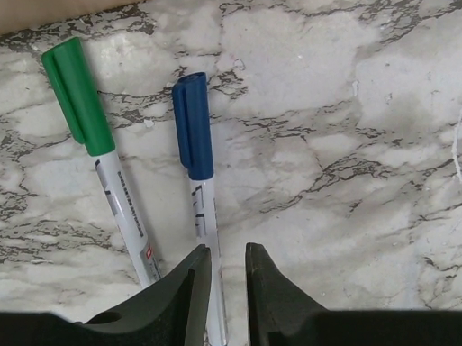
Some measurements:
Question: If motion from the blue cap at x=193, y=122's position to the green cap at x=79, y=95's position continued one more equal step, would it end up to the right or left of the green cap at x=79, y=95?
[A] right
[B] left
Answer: [B] left

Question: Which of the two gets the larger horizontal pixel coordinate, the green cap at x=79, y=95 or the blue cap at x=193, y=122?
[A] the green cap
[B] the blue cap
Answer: [B] the blue cap

